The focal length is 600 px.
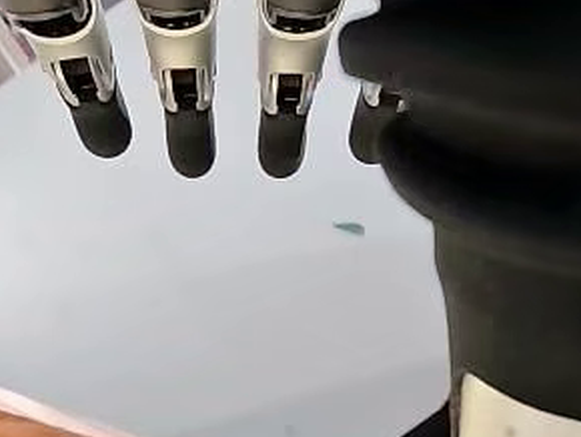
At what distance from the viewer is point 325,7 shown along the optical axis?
5.70 inches

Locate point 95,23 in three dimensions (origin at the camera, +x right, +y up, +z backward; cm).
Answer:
(-4.6, 4.5, -14.9)

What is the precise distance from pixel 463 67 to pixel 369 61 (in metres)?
0.01

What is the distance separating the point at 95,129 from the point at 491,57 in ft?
0.48

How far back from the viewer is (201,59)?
174mm

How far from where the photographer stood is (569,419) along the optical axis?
69 millimetres

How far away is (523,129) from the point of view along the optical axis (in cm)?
5.8

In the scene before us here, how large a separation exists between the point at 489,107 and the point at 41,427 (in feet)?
0.94

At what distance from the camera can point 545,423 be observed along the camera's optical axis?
71mm

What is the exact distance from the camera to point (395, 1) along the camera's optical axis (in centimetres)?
6.3

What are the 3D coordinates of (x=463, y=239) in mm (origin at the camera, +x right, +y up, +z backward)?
(19, -2, -67)

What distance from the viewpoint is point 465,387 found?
78mm

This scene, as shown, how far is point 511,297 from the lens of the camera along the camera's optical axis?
66 mm

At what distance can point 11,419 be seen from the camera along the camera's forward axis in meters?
0.27

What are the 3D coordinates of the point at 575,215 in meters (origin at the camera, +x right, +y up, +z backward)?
(0.026, 0.000, -0.058)
